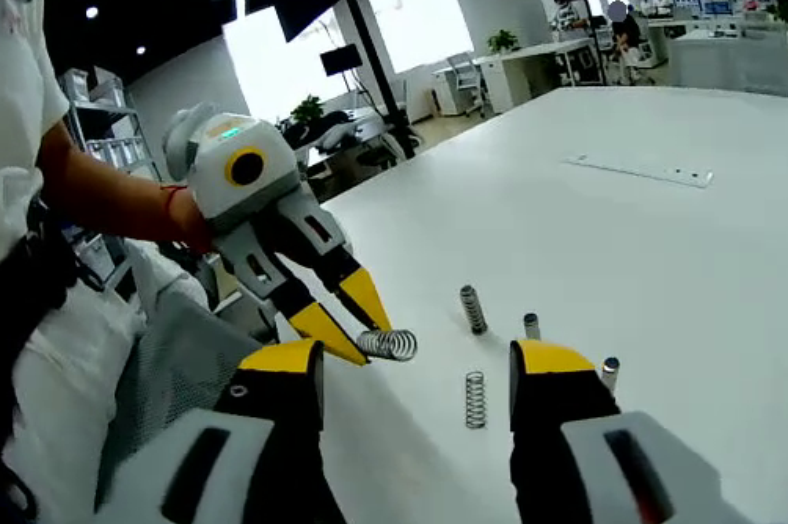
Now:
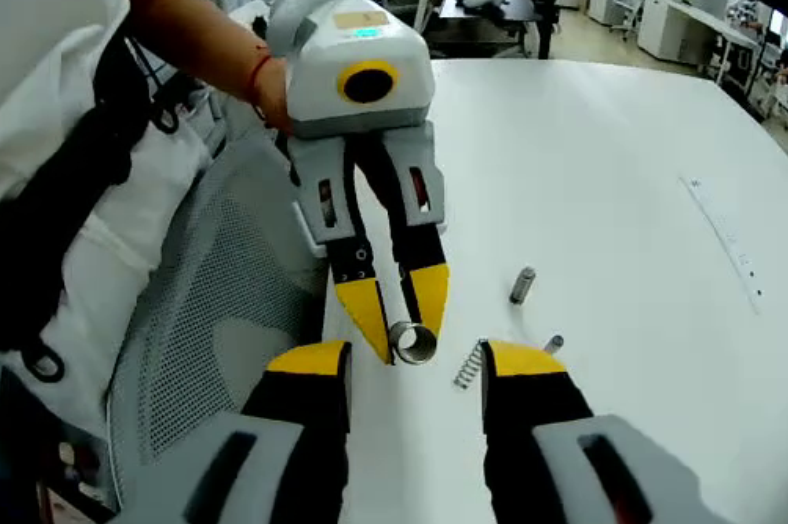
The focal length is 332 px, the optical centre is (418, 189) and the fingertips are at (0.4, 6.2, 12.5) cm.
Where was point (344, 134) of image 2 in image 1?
[248, 216]
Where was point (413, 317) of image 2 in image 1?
[366, 323]
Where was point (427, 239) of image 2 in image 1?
[343, 261]
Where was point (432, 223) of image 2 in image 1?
[339, 246]
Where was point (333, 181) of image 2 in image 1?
[256, 253]
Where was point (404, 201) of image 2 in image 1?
[311, 243]
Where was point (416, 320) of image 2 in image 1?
[371, 324]
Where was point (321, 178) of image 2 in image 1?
[246, 254]
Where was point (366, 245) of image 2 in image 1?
[299, 282]
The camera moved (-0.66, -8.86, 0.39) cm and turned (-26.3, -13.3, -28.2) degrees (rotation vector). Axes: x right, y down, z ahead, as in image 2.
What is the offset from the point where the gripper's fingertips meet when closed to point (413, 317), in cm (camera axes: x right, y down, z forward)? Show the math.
In image 1: (366, 323)
Lens distortion: small
With the camera's turn undone = (366, 323) rotated by (26.3, 13.3, 28.2) degrees = (426, 149)
Shift in y = 149 - 317 = -168 px
Pixels from centre = 149 - 189 = -40 px
Depth = (focal length × move down - pixels from centre × move ahead) / shift = (332 × (-8.86) - (-40) × 0.39) / (-168) = (-2941.52 - (-15.6)) / (-168) = -2925.92 / (-168) = 17.4 cm
Right of the camera ≈ -0.3 cm
Down from the camera ≈ 7.1 cm
From the fingertips = (right, down, depth) - fingertips = (-0.3, 7.1, 17.4) - (0.4, 6.2, 12.5) = (-0.7, 0.9, 4.9) cm
Between the fingers? no
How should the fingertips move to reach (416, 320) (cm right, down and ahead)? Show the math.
In image 1: (371, 324)
Lens distortion: small
With the camera's turn undone = (371, 324) rotated by (26.3, 13.3, 28.2) degrees = (429, 152)
Shift in y = 152 - 320 = -168 px
Pixels from centre = 152 - 189 = -37 px
Depth = (focal length × move down - pixels from centre × move ahead) / shift = (332 × (-8.86) - (-37) × 0.39) / (-168) = (-2941.52 - (-14.43)) / (-168) = -2927.09 / (-168) = 17.4 cm
Right of the camera ≈ -0.1 cm
Down from the camera ≈ 7.3 cm
From the fingertips = (right, down, depth) - fingertips = (-0.1, 7.3, 17.4) - (0.4, 6.2, 12.5) = (-0.5, 1.1, 4.9) cm
Between the fingers? no
